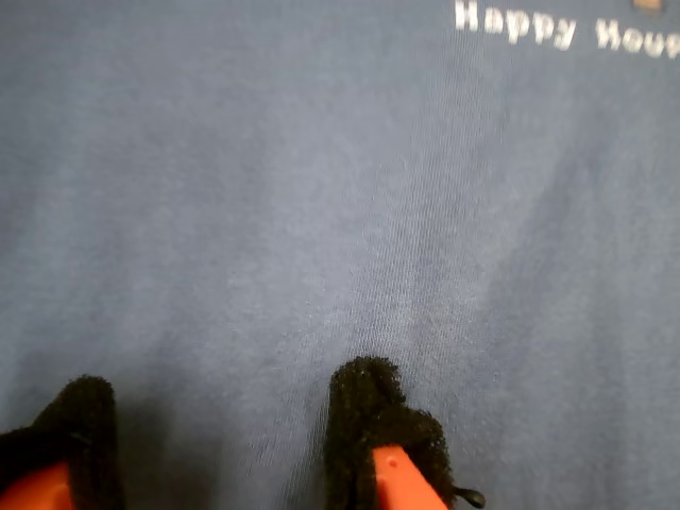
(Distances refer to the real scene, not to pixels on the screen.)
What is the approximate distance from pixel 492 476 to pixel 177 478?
67 mm

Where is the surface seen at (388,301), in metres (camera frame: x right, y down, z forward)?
(0.019, 0.011, 0.086)

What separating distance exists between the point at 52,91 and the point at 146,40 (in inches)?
1.12

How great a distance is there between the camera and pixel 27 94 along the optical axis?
9.5 centimetres

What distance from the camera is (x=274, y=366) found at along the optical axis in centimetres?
8.1

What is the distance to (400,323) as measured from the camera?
0.277ft

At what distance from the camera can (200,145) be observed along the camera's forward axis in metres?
0.094

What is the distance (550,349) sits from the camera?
8.4 centimetres

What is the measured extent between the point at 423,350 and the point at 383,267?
0.069 ft

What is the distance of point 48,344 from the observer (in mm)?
81

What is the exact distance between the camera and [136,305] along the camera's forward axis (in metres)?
0.084

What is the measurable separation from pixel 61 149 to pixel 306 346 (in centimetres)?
7.9

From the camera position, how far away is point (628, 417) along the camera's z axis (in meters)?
0.080

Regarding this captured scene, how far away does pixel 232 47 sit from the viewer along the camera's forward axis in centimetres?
10.1

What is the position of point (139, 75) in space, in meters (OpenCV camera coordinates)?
(-0.046, -0.048, 0.098)

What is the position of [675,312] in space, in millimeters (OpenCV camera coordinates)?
(89, 14, 86)

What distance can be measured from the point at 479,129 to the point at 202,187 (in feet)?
0.247

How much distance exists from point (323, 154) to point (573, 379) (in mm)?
80
